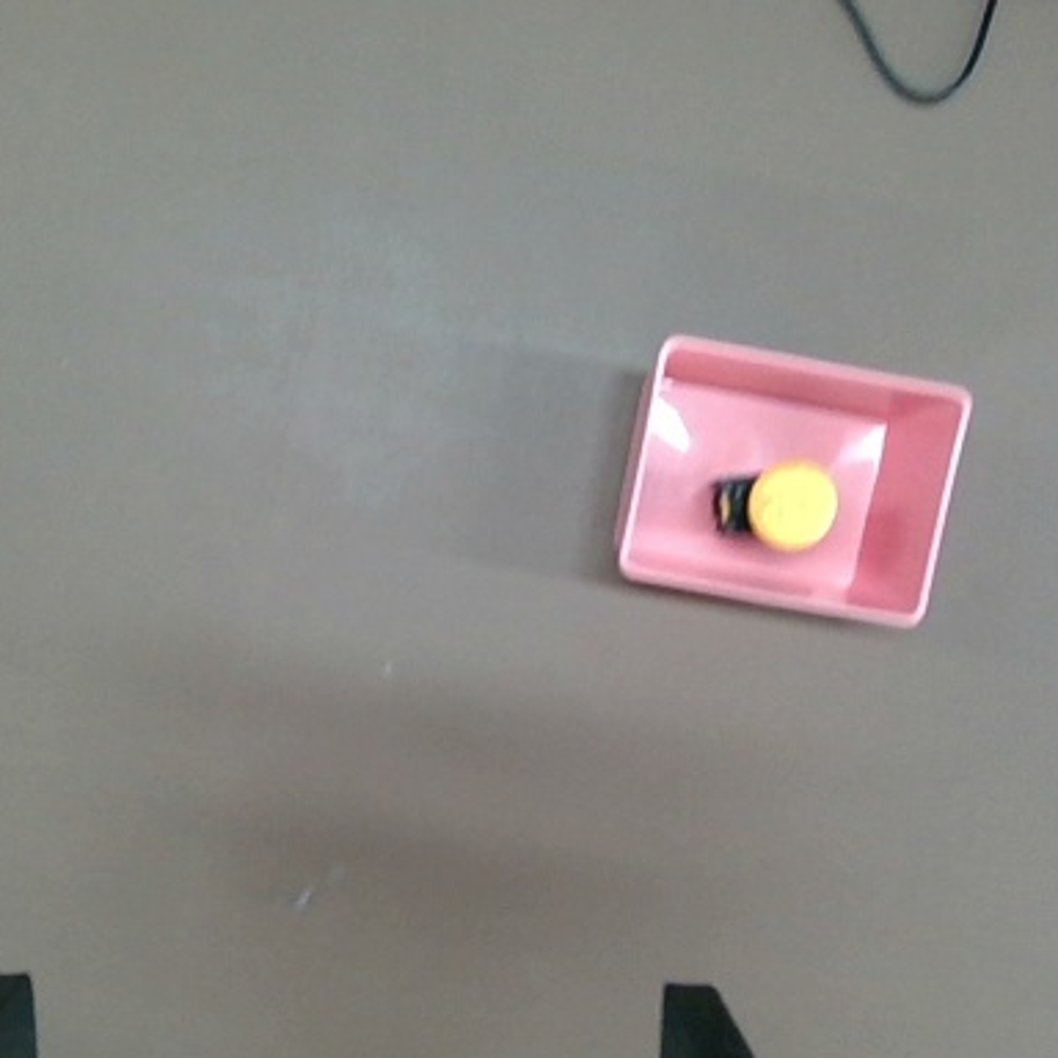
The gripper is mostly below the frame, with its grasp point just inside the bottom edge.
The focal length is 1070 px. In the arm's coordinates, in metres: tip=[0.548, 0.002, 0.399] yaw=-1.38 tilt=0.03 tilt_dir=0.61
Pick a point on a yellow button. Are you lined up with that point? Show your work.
Yellow button: at (792, 505)
Spot straight below the gripper: (410, 665)
Offset right in the picture ≈ 0.171 m
Offset up in the picture ≈ 0.081 m
Picture right, in the arm's axes = (cos(yaw), sin(yaw)) = (cos(-1.38), sin(-1.38)) = (0.190, -0.982)
Picture up, in the arm's axes = (-sin(yaw), cos(yaw)) = (0.982, 0.190)
Move = offset right × picture right + offset up × picture up = 0.171 × (0.190, -0.982) + 0.081 × (0.982, 0.190) = (0.112, -0.153) m
Target = tip + move = (0.548, 0.002) + (0.112, -0.153) = (0.660, -0.151) m
Length of the move = √(0.112² + (-0.153)²) = 0.190 m
Lined up (within 0.02 m)? 0.190 ≥ 0.02, so no
